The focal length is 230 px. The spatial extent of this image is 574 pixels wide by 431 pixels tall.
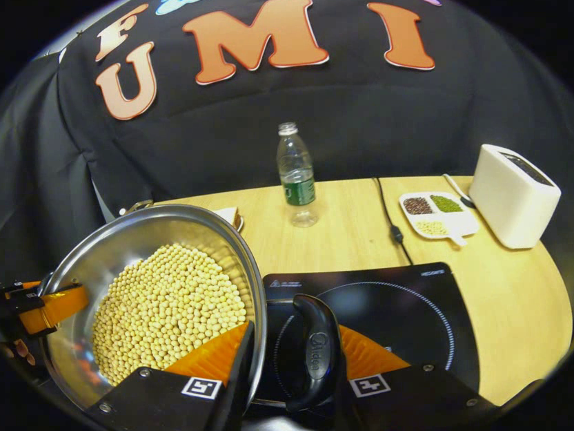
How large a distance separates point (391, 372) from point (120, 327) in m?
0.248

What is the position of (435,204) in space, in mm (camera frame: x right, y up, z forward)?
(324, 31, 400)

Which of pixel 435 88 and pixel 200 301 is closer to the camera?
pixel 200 301

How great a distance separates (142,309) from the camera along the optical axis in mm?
173

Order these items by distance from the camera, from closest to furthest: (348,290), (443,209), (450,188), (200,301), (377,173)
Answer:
1. (200,301)
2. (348,290)
3. (443,209)
4. (450,188)
5. (377,173)

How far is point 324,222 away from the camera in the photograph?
17.83 inches

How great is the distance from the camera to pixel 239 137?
1.806 feet

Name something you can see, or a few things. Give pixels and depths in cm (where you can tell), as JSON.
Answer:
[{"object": "induction cooktop", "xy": [391, 311], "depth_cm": 20.6}, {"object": "counter", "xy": [519, 304]}, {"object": "water bottle", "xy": [296, 177]}]

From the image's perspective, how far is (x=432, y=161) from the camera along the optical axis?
540 millimetres

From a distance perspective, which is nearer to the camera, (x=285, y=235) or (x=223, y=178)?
(x=285, y=235)

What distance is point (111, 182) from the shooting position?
2.049 ft

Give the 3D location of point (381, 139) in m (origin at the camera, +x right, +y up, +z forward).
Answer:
(0.252, 0.231, 0.517)

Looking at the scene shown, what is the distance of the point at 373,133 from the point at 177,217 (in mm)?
517

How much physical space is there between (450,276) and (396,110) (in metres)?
0.465

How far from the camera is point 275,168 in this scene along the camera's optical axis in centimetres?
61.6

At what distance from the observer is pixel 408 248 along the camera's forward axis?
332mm

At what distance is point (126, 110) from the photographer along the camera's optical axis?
17.97 inches

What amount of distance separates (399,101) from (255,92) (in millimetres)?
360
